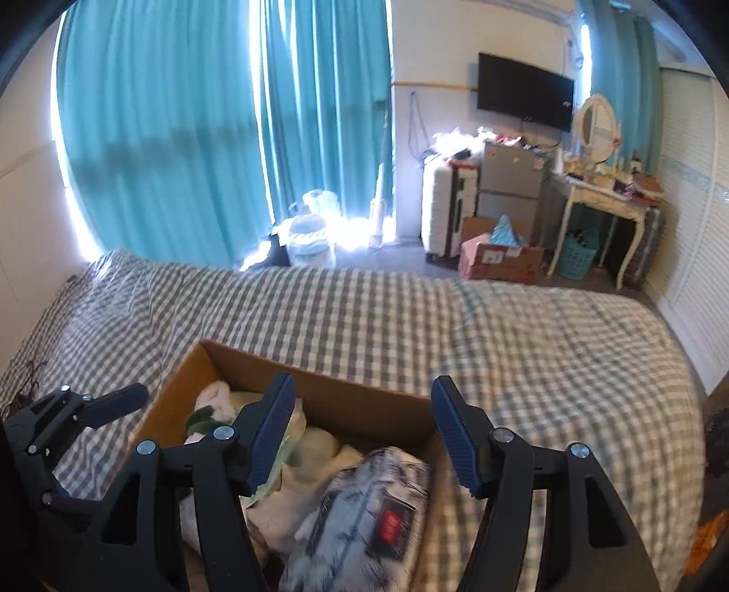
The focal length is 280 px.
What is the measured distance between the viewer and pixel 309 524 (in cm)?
13.7

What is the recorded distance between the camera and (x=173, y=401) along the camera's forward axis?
19.0 cm

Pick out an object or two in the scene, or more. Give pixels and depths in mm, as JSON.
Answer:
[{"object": "grey patterned tissue pack", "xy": [364, 514], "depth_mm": 121}]

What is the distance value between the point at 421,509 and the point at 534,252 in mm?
1465

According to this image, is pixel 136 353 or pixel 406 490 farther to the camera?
pixel 136 353

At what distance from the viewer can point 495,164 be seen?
1.32 meters

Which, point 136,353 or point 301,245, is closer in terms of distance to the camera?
point 136,353

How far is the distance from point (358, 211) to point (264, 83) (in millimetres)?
1279

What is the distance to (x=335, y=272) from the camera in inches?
17.54

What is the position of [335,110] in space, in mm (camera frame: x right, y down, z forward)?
(-204, -1382, 1638)

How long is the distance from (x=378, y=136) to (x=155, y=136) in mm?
1463

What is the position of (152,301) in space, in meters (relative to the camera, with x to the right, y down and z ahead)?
(-0.390, -0.009, 0.411)

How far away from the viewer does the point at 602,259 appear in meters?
1.67

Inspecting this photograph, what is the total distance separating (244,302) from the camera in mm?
410

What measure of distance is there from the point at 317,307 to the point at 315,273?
8.1 cm

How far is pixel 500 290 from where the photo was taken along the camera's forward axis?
0.41 m

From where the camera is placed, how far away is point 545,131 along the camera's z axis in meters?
1.36

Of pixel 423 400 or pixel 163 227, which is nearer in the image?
pixel 423 400
